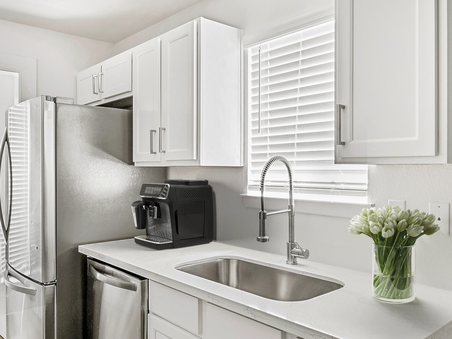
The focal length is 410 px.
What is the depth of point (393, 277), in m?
1.36
